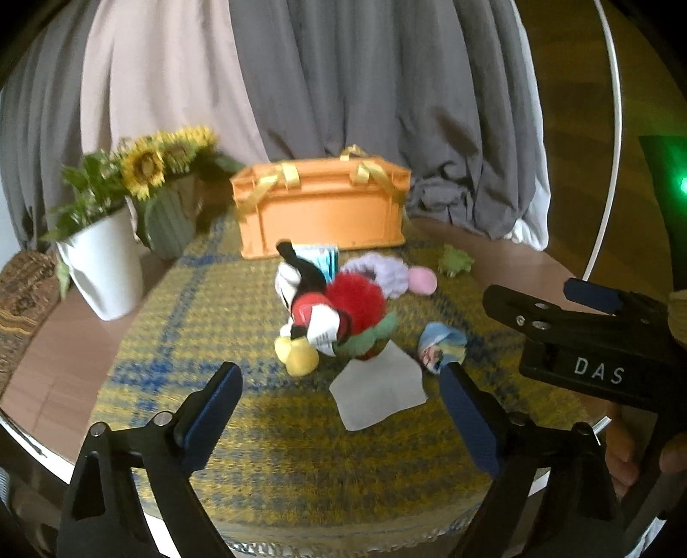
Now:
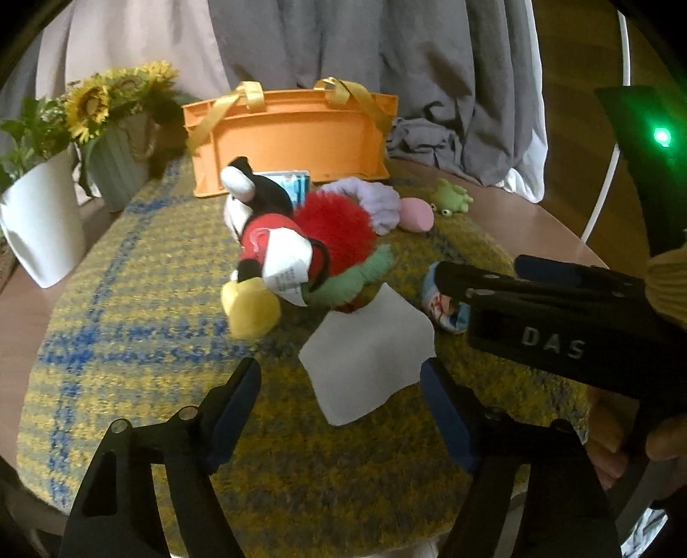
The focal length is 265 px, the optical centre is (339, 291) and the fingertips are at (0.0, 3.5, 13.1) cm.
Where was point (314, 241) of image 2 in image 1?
[341, 312]
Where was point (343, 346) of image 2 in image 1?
[359, 382]
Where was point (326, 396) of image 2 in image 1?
[346, 414]
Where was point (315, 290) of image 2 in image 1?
[341, 345]
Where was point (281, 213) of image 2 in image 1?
[318, 292]
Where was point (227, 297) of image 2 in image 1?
[280, 348]
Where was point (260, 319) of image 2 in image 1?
[305, 365]
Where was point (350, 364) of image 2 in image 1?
[362, 394]
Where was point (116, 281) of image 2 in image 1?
[182, 325]
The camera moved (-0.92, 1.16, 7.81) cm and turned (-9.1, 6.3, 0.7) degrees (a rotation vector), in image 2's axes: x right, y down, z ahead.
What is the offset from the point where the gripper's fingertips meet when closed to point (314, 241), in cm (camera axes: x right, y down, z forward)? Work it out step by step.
Match in image 1: (341, 312)
Lens distortion: small
With the camera's turn undone = (341, 312) rotated by (9.1, -6.3, -0.7) degrees = (312, 270)
Parallax in y = 270 - 241 = 29 px
Pixels from centre = 270 - 291 = -21 px
Depth = (focal length * move down - pixels from centre * move ahead) / parallax = (265 * 1.16 - (-21) * 7.81) / 29 = (307.4 - (-164.01)) / 29 = 471.41 / 29 = 16.3 cm
Right of the camera = (x - centre x) * depth / focal length = (314 - 339) * 16.3 / 265 = -1.5 cm
Down from the camera = (y - centre y) * depth / focal length = (241 - 291) * 16.3 / 265 = -3.1 cm
Offset = (right, down, depth) - fingertips = (-1.5, -3.1, 16.3) - (0.0, 3.5, 13.1) = (-1.5, -6.6, 3.2) cm
Would the fingertips close on that exact spot? no
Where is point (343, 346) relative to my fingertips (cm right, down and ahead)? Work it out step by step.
Match in image 1: (359, 382)
Lens distortion: too large to triangulate
Estimated depth: about 14.4 cm
Right of the camera = (x - centre x) * depth / focal length = (343 - 339) * 14.4 / 265 = 0.2 cm
Down from the camera = (y - centre y) * depth / focal length = (346 - 291) * 14.4 / 265 = 3.0 cm
Offset = (right, down, depth) - fingertips = (0.2, 3.0, 14.4) - (0.0, 3.5, 13.1) = (0.2, -0.5, 1.3) cm
Would the fingertips close on that exact spot? maybe
